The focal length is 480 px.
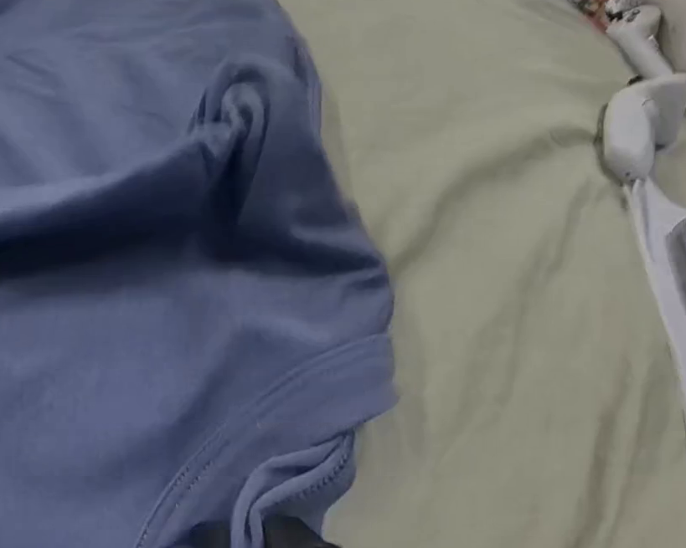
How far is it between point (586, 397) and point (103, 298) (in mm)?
179

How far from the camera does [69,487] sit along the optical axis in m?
0.104

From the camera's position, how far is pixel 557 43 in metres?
0.343

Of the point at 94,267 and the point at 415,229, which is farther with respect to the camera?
the point at 415,229

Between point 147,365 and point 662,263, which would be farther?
point 662,263

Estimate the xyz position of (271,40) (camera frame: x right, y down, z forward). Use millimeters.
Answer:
(-31, -115, 215)

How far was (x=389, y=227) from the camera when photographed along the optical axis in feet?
0.596

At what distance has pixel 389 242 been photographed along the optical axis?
0.584 ft

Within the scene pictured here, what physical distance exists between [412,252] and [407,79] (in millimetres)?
114

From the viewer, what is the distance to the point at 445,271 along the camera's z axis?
0.585 feet

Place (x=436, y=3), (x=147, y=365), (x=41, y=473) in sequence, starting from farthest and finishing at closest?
(x=436, y=3)
(x=147, y=365)
(x=41, y=473)

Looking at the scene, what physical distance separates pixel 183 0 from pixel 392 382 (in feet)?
0.752

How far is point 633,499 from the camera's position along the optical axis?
150 mm

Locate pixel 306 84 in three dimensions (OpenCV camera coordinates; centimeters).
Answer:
(-1.4, -8.7, 20.7)

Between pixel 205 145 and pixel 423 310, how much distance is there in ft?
0.303

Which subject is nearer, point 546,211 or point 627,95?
point 546,211

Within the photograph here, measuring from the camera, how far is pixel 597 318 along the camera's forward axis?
0.632ft

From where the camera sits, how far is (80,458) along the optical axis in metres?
0.108

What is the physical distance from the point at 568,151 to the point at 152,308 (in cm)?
23.7

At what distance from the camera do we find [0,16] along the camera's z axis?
0.662ft

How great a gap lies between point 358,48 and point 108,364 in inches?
8.20

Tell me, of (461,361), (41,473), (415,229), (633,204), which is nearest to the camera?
(41,473)

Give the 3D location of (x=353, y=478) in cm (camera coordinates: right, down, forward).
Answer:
(0.4, 5.7, 12.7)
